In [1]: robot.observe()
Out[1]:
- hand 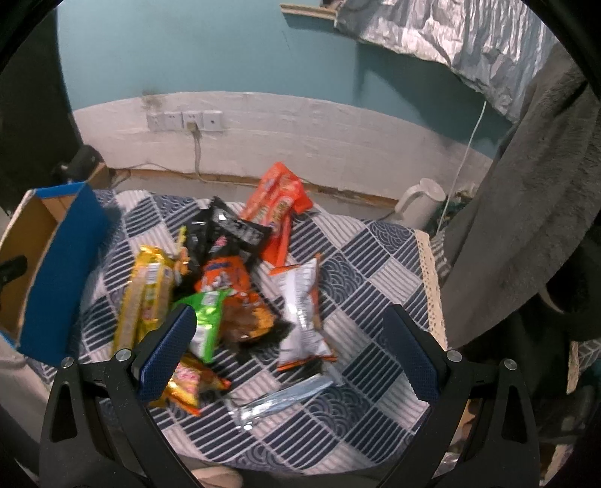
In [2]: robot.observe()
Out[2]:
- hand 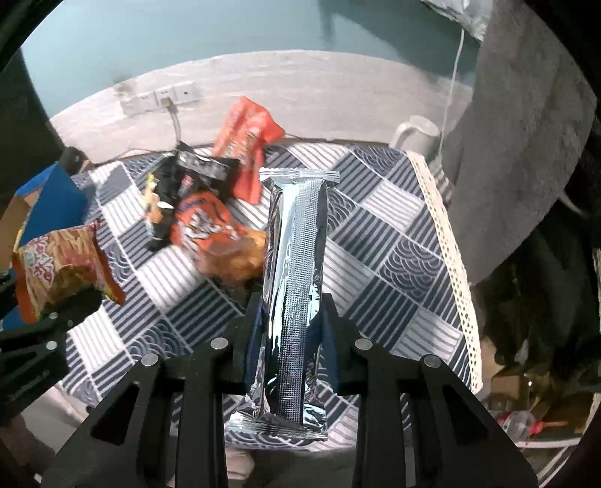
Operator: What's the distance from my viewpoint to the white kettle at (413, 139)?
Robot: 25.8 in.
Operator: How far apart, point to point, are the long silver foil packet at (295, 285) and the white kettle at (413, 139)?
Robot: Around 31.1 in.
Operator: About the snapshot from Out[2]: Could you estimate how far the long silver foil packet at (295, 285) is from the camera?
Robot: Around 4.0 in.
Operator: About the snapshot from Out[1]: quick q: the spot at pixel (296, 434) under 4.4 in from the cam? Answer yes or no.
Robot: no
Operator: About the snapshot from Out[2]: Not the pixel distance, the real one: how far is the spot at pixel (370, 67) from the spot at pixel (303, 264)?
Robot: approx 31.4 in
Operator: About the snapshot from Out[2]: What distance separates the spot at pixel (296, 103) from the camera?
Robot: The spot at pixel (296, 103) sits about 28.4 in away.
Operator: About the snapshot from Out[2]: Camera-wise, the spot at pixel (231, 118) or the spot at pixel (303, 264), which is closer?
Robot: It's the spot at pixel (303, 264).
